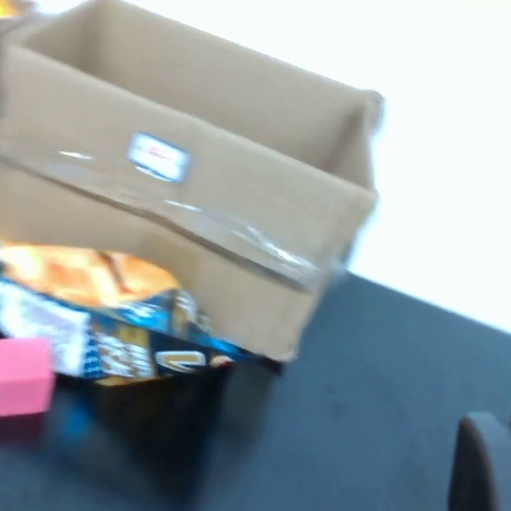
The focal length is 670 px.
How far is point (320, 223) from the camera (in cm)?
49.3
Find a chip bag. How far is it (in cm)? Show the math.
Pixel: (118, 317)
Opposite edges: (71, 374), (95, 251)
Apparent span = sqrt((95 - 71)**2 + (374 - 251)**2) = 125 px
Actual span ~ 9.3 cm
Distance from the camera = focal length * actual span / apparent span = 670 * 9.3 / 125 = 49.8 cm
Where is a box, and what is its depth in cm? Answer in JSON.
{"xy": [155, 139], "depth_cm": 49.3}
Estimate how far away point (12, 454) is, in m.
0.45
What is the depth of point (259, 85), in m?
0.64
